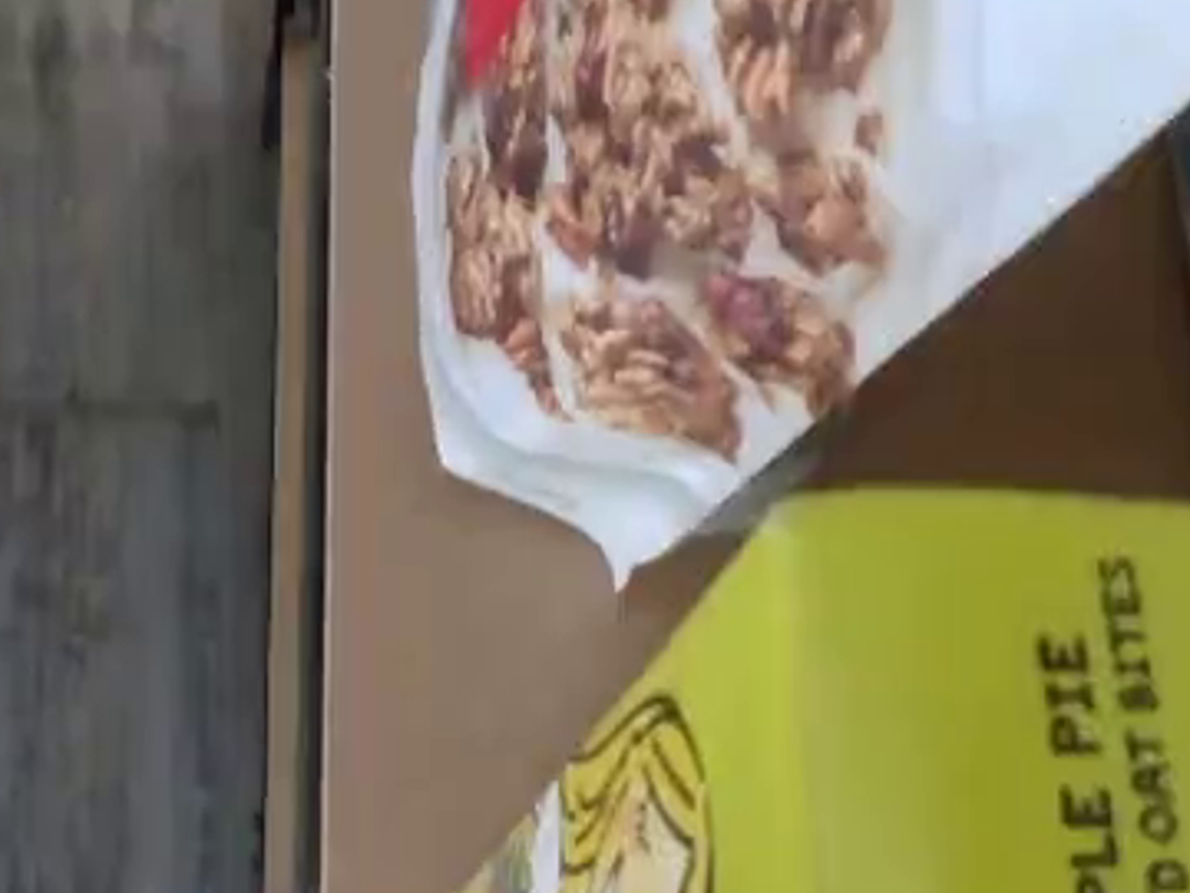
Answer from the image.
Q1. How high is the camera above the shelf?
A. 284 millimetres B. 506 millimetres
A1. A

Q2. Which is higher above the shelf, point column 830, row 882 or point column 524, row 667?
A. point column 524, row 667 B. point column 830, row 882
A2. B

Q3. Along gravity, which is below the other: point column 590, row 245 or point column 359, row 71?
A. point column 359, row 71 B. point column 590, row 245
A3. A

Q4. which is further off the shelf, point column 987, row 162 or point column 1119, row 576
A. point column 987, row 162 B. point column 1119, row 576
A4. B

